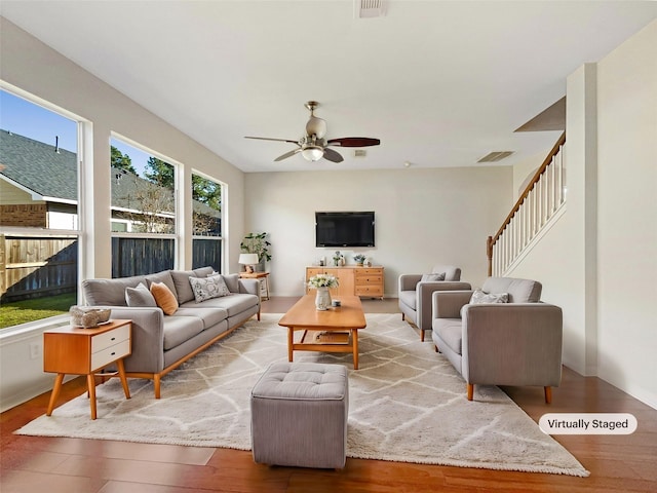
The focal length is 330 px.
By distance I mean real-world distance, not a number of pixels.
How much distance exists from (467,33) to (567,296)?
8.64 feet

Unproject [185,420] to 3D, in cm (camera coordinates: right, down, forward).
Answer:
(-98, 119, 227)

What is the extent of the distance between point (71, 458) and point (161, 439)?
466mm

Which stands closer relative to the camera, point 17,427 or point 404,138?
point 17,427

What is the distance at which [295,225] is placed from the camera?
753 cm

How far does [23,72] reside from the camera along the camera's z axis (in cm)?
260

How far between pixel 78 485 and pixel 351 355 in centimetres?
241

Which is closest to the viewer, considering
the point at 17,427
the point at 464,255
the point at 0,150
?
the point at 17,427

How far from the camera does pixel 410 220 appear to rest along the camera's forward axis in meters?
7.30

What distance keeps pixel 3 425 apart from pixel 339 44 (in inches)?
145

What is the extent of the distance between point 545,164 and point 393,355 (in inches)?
116

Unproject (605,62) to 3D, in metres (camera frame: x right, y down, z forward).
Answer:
(2.45, -1.63, 2.93)

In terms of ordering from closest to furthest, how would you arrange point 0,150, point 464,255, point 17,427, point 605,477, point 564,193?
point 605,477 → point 17,427 → point 0,150 → point 564,193 → point 464,255

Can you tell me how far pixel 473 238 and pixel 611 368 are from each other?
4.55 metres

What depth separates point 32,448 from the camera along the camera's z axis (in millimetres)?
1985

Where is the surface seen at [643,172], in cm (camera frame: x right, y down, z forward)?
(245, -58, 257)

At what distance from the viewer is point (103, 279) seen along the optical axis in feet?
10.1

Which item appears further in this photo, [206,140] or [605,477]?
[206,140]

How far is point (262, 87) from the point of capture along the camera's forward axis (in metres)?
3.46

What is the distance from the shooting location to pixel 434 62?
298cm

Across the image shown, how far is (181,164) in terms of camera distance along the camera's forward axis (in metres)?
5.04

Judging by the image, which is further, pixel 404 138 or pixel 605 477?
pixel 404 138

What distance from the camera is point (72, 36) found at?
8.69 feet
